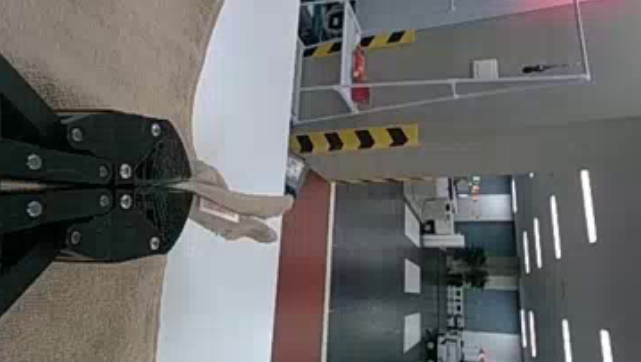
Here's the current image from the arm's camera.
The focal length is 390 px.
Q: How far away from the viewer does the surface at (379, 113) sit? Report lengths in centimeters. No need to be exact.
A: It's roughly 222 cm from the lens.
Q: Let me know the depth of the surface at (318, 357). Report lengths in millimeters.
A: Approximately 2916 mm.
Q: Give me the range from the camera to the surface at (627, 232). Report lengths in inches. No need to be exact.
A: Around 167 in.
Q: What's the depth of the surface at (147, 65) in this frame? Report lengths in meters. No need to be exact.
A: The depth is 0.31 m.
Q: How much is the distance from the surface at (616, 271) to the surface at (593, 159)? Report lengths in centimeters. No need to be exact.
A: roughly 331 cm
